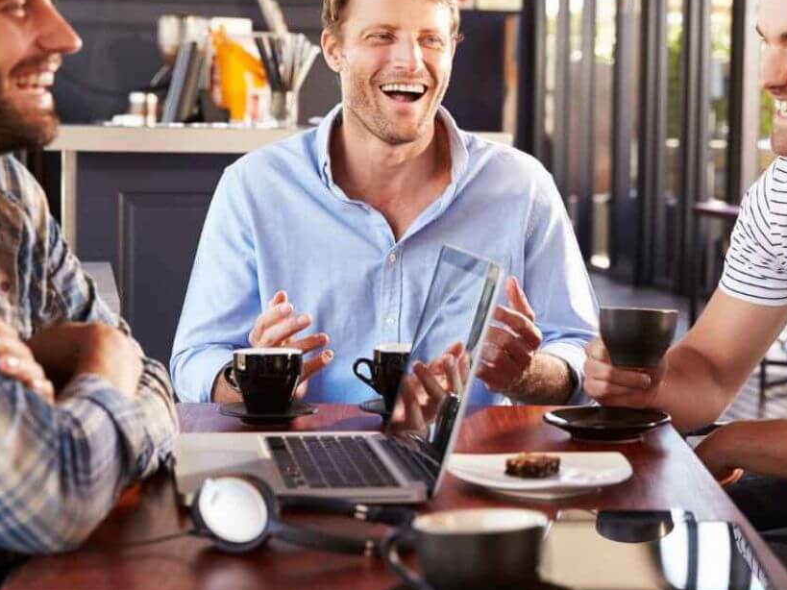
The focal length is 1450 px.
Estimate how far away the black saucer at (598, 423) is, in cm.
176.4
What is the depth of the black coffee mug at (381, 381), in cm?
181.6
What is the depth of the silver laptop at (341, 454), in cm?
154.4
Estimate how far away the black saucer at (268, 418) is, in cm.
184.3
